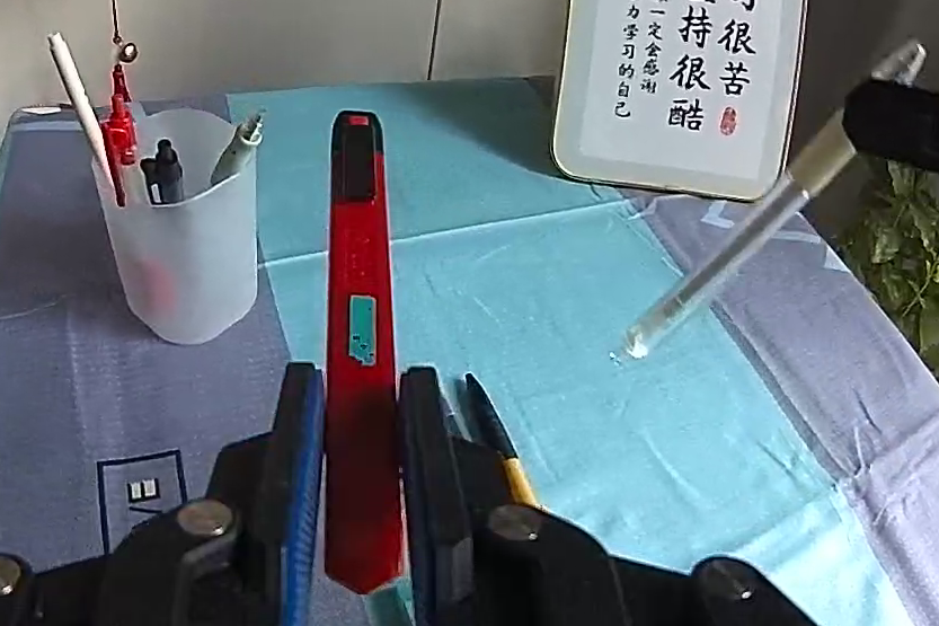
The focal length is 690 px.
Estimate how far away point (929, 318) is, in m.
0.566
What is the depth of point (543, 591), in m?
0.064
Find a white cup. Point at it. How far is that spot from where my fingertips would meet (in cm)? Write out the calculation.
Where the fingertips would meet: pixel (369, 393), depth ~ 13.1 cm
White cup: pixel (187, 262), depth ~ 31.0 cm
Ahead = object depth - fingertip depth = 31.0 - 13.1 = 17.9 cm
Right of the fingertips ~ -8.4 cm
Down from the fingertips ~ -1.2 cm
Total distance = sqrt(ahead**2 + right**2 + down**2) = sqrt(17.9**2 + (-8.4)**2 + (-1.2)**2) = 19.8 cm
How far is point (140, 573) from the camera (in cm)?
6.6
